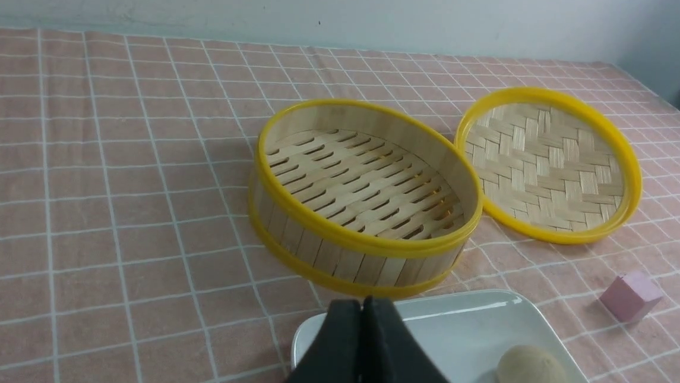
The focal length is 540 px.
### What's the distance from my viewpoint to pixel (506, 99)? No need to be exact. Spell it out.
Six hundred eighty-four millimetres

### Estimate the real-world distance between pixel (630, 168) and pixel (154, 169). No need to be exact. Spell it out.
Five hundred thirty-five millimetres

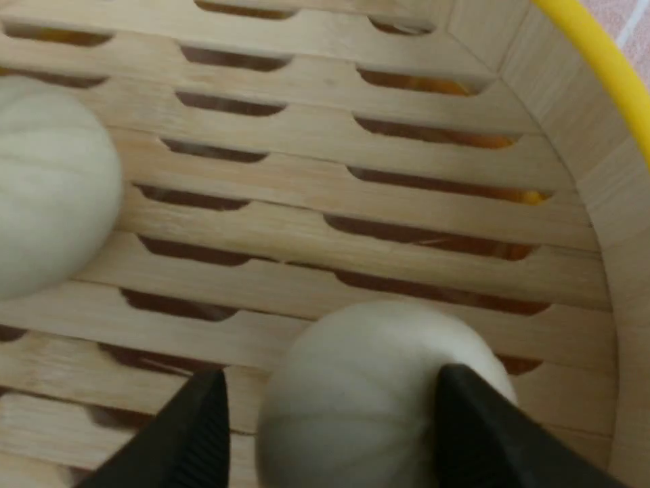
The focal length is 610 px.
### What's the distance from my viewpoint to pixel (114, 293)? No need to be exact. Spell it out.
One hundred fifty-eight millimetres

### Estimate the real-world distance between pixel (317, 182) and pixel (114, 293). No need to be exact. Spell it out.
Sixty-one millimetres

